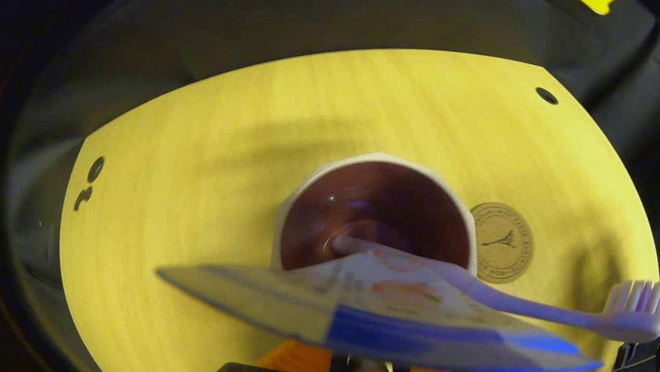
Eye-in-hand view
Input: Looking at this photo, what's the depth of the round brown coaster seen at [502, 242] in centimeters? Format: JSON
Output: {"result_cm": 19.1}
Input: The light wooden desktop seen at [229, 154] — depth in centimeters? Format: JSON
Output: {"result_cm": 26.1}
Input: Give me the direct distance from the light wooden desktop seen at [229, 154] to the round brown coaster seen at [502, 242]. [centimeters] Format: JSON
Output: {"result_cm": 30.9}
Input: Determine the distance from the spot at pixel [381, 148] to the spot at pixel [434, 37]. [centimeters] Format: JSON
Output: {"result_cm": 25.5}
Input: what depth is the spot at pixel [274, 85] at
[centimeters] Format: JSON
Output: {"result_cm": 31.6}
Input: Are the camera and the spot at pixel [434, 37] separated by more than 13cm? Format: JSON
Output: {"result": true}
Input: Which would the camera see as farther away: the spot at pixel [339, 31] or the spot at pixel [205, 189]? Format: JSON
Output: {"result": "spot at pixel [339, 31]"}
Input: The spot at pixel [329, 116] is how far from the spot at pixel [339, 31] in centimeters? Format: JSON
Output: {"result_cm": 15.6}
